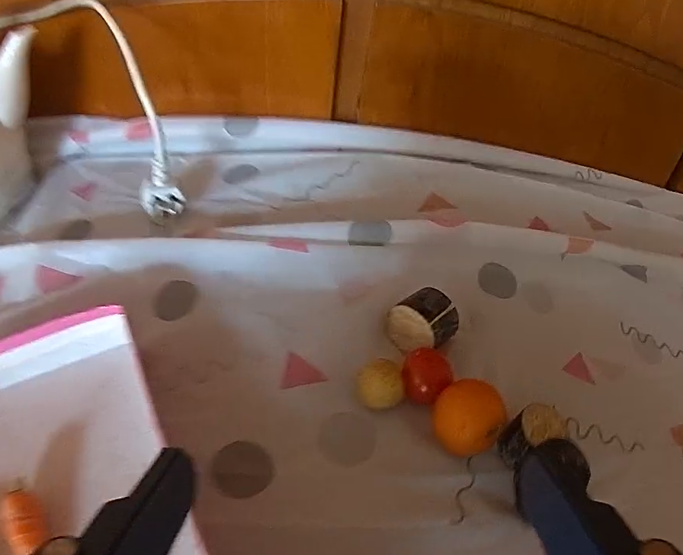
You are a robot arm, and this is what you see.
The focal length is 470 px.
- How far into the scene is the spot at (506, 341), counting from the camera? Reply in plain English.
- It's about 28.8cm away.
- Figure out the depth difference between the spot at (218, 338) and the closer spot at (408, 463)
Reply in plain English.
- 3.9cm farther.
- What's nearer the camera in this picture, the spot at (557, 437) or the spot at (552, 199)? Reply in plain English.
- The nearer one is the spot at (557, 437).
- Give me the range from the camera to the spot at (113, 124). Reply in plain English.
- I'd say 38.1cm.
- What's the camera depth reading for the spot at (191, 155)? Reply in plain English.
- Its depth is about 39.4cm.
